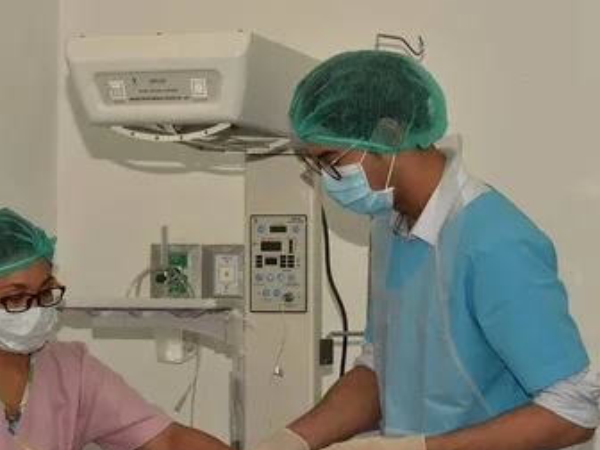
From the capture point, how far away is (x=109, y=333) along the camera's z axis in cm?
328

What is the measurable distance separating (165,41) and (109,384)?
2.31 feet

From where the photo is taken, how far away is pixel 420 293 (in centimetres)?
192

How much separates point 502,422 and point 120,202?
1750mm

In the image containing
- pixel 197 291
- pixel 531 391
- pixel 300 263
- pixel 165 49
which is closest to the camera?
pixel 531 391

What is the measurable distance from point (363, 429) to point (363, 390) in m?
0.09

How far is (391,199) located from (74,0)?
168 cm

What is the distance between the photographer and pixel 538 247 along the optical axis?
5.94 feet

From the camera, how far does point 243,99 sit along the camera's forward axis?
7.18 feet

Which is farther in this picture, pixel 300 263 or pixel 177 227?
pixel 177 227

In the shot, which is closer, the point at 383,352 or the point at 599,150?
the point at 383,352

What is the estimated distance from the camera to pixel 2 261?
7.22 ft

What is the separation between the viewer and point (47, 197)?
3240 mm

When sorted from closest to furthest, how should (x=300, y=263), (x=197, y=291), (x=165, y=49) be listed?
(x=165, y=49)
(x=300, y=263)
(x=197, y=291)

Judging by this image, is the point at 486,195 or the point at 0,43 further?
the point at 0,43

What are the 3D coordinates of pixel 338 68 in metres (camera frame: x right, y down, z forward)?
(0.06, -0.25, 1.92)

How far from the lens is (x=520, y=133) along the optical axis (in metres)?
2.98

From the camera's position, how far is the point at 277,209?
271 centimetres

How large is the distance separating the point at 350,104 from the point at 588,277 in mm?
1257

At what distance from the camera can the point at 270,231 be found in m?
2.72

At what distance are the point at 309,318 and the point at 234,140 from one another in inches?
18.0

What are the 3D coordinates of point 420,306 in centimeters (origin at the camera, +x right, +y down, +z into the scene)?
(19, 13, 192)

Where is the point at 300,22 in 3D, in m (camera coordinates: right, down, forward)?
(0.00, -0.53, 3.15)
